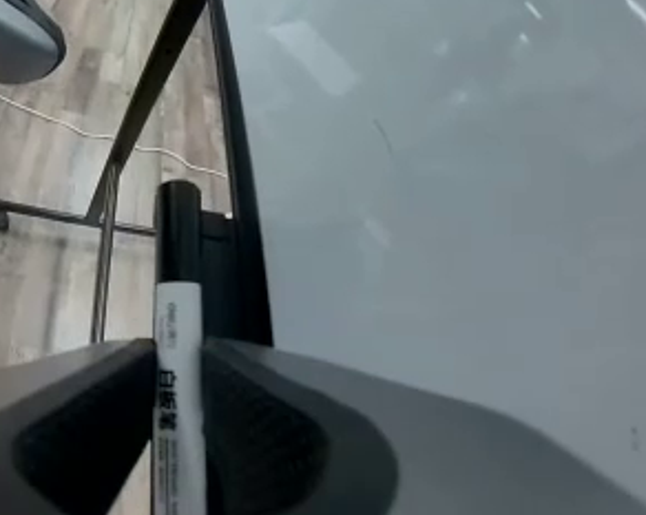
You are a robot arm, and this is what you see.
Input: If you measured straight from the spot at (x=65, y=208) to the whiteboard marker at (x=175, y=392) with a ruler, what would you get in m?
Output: 0.975 m.
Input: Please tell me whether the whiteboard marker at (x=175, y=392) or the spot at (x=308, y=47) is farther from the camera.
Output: The spot at (x=308, y=47).
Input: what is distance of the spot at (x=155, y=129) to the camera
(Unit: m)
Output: 1.113 m.
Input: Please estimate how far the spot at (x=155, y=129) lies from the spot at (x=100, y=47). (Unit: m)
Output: 0.500 m.
